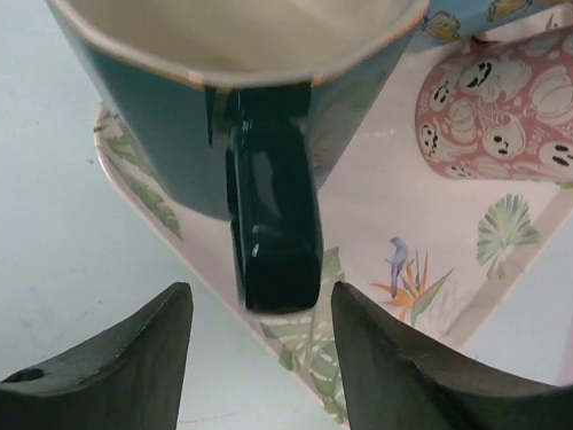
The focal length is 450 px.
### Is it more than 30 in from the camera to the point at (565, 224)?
No

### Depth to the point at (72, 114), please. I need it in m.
0.224 m

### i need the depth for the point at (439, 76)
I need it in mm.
311 mm

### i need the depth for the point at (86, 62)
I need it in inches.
3.4 in

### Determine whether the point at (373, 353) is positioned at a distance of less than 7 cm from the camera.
No

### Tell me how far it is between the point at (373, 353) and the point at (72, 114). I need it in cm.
19.9 cm

